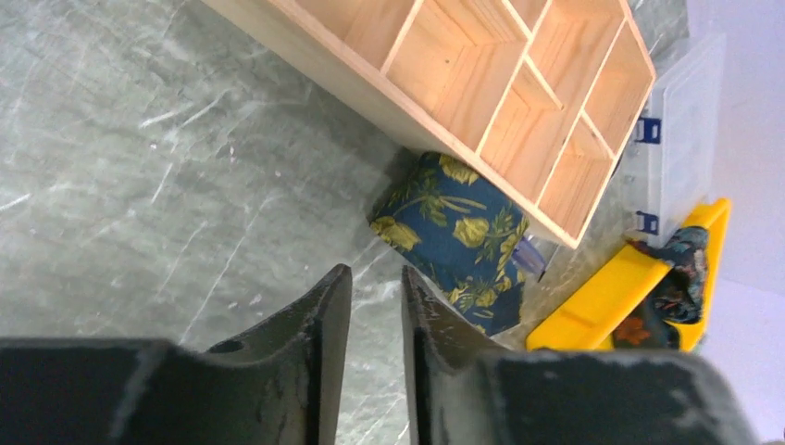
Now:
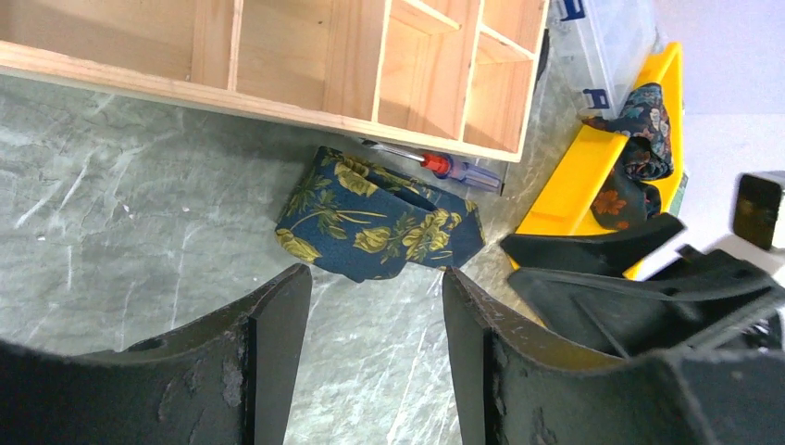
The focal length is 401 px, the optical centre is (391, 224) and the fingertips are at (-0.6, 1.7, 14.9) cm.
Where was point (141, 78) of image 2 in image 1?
[323, 31]
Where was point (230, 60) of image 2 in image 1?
[390, 49]
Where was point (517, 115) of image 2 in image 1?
[584, 205]
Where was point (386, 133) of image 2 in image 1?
[482, 169]
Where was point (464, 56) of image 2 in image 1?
[560, 132]
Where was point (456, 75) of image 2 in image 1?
[547, 147]
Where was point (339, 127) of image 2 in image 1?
[448, 145]
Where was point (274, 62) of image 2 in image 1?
[400, 77]
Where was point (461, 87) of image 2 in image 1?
[549, 159]
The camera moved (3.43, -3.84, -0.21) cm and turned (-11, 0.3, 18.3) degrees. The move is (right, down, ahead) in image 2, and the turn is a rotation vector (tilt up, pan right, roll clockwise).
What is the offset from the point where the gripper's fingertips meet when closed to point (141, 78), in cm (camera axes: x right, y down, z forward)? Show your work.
Same point in image 1: (323, 31)
Lens distortion: small
With the camera's turn undone = (323, 31) rotated by (11, -0.3, -18.3) degrees = (236, -37)
Shift in y = -37 - 78 = -115 px
Pixels from centre = -37 - 224 = -261 px
Depth = (focal length * move down - pixels from centre * move ahead) / shift = (401 * (-3.84) - (-261) * (-0.21)) / (-115) = (-1539.84 - 54.81) / (-115) = -1594.65 / (-115) = 13.9 cm
Right of the camera = (x - centre x) * depth / focal length = (141 - 391) * 13.9 / 401 = -8.7 cm
Down from the camera = (y - centre y) * depth / focal length = (78 - 224) * 13.9 / 401 = -5.1 cm
Offset = (right, down, depth) - fingertips = (-8.7, -5.1, 13.9) - (-0.6, 1.7, 14.9) = (-8.1, -6.8, -1.0) cm
Between the fingers? no
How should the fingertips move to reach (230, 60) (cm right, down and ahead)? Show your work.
Same point in image 1: (390, 49)
Lens distortion: small
With the camera's turn undone = (390, 49) rotated by (11, -0.3, -18.3) degrees = (314, -40)
Shift in y = -40 - 60 = -100 px
Pixels from centre = -40 - 224 = -264 px
Depth = (focal length * move down - pixels from centre * move ahead) / shift = (401 * (-3.84) - (-264) * (-0.21)) / (-100) = (-1539.84 - 55.44) / (-100) = -1595.28 / (-100) = 16.0 cm
Right of the camera = (x - centre x) * depth / focal length = (230 - 391) * 16.0 / 401 = -6.4 cm
Down from the camera = (y - centre y) * depth / focal length = (60 - 224) * 16.0 / 401 = -6.5 cm
Offset = (right, down, depth) - fingertips = (-6.4, -6.5, 16.0) - (-0.6, 1.7, 14.9) = (-5.8, -8.2, 1.1) cm
Between the fingers? no
